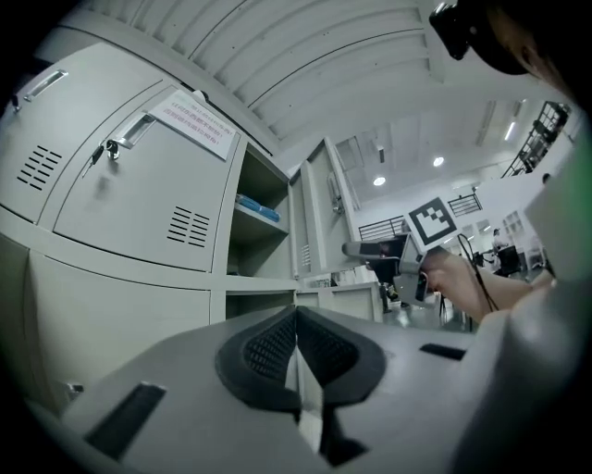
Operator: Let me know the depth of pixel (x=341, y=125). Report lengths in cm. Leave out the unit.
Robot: 101.3
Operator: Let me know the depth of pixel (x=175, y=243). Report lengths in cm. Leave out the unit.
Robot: 18.5
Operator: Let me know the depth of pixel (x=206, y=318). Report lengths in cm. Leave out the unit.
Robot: 19.3
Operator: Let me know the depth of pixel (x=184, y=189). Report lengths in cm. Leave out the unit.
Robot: 21.3
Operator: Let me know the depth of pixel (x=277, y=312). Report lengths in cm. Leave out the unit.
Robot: 9.5
